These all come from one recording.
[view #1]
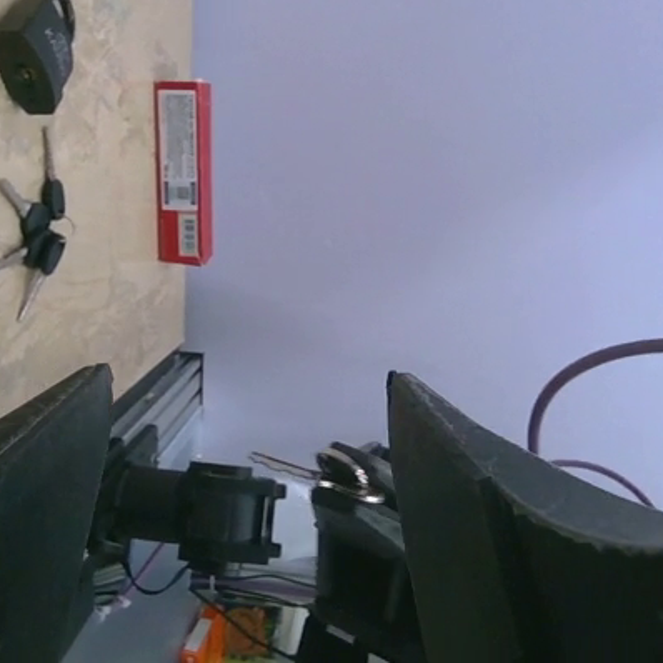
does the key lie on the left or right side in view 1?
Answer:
left
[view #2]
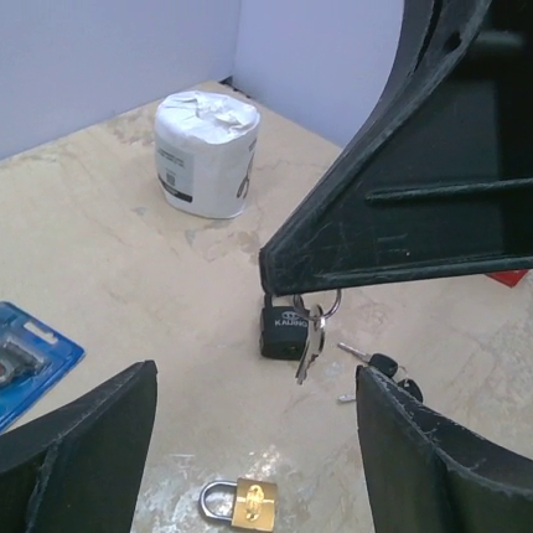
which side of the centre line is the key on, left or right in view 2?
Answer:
right
